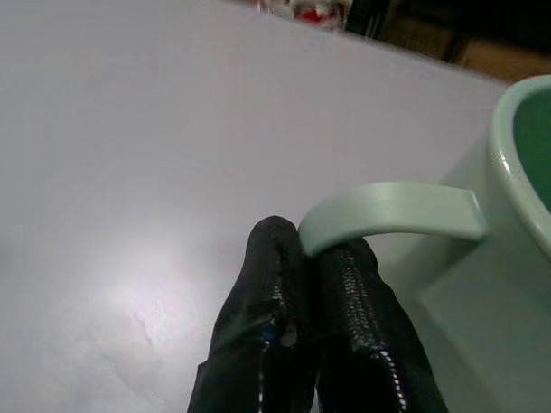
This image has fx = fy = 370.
Which sits closer to the camera, the curved green handle at [392, 216] or the spot at [131, 339], in this frame?

Measured from the camera, the closer of the curved green handle at [392, 216] and the spot at [131, 339] is the curved green handle at [392, 216].

The spot at [509, 184] is less than 1.5 inches from camera, true?

no

Which is closer: the spot at [499, 273], the spot at [107, 297]?

Comparing how far the spot at [499, 273] and the spot at [107, 297] are from the camera, the nearer is the spot at [499, 273].

Range to the spot at [316, 254]?

The camera depth at the spot at [316, 254] is 3.1 inches.

the depth at the spot at [294, 251]?

In this image, the depth of the spot at [294, 251] is roughly 3.0 inches.

What's the camera's distance to the spot at [332, 270]?

The picture puts the spot at [332, 270] at a depth of 2.8 inches.

